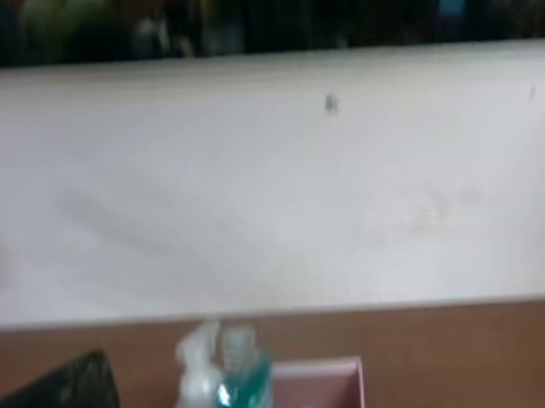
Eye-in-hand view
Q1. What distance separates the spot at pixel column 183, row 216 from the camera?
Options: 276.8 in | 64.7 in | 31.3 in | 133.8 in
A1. 31.3 in

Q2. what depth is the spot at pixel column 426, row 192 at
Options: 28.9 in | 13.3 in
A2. 28.9 in

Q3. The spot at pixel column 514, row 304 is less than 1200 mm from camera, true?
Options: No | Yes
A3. Yes

